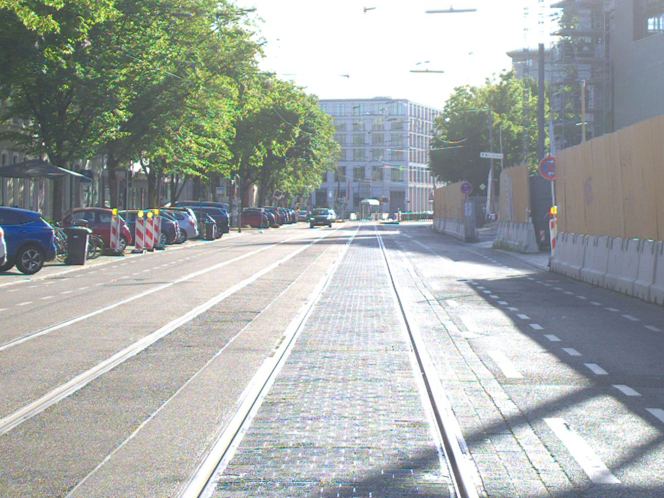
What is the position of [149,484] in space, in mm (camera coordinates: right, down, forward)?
(-996, 1278, 9754)

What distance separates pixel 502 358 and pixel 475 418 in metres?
5.27

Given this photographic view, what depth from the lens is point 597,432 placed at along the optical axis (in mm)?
12178

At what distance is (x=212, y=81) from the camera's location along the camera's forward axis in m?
60.6

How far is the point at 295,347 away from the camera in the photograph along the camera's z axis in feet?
63.4

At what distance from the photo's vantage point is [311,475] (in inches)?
403

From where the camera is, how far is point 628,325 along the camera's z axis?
23360 mm

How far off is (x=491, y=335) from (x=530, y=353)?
7.76 ft

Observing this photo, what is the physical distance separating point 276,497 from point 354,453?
174 centimetres

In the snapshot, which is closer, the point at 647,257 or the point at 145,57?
the point at 647,257

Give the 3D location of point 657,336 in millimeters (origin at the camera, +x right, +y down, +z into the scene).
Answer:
(3850, 1025, 21104)

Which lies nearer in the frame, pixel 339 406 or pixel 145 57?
pixel 339 406

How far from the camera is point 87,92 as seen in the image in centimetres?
5753

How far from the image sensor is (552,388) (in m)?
15.1

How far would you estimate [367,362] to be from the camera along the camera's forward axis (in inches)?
685

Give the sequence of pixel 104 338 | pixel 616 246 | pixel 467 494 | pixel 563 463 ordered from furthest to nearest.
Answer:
pixel 616 246 → pixel 104 338 → pixel 563 463 → pixel 467 494

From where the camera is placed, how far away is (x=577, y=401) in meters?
14.2

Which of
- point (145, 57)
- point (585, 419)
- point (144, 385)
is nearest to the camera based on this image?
point (585, 419)

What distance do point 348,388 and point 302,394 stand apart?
63 cm

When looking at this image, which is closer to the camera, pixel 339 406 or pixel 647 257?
pixel 339 406

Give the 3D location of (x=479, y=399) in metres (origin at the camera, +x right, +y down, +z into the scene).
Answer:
(1.17, 1.18, 14.16)

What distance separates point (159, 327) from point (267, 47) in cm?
4793

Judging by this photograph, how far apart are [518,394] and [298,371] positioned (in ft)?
8.81
